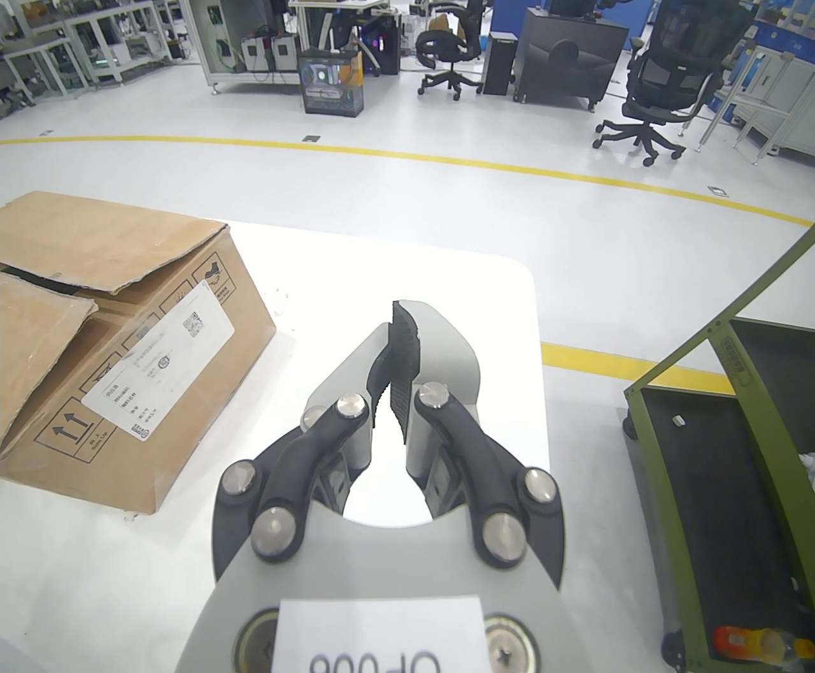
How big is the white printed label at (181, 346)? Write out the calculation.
Real size ≈ 12.6 cm
Edges: (111, 421), (220, 305)
Size in pixels = √((220 − 111)² + (421 − 305)²) = 159 px
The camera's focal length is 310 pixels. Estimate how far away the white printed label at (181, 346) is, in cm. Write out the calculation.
Depth = focal length × real size ÷ size in pixels = 310 × 12.6 ÷ 159 = 24.6 cm
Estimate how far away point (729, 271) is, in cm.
136.8
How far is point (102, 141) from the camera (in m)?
2.201
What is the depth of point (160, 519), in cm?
27.3
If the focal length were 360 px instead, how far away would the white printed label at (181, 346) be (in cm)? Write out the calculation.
Depth = focal length × real size ÷ size in pixels = 360 × 12.6 ÷ 159 = 28.5 cm
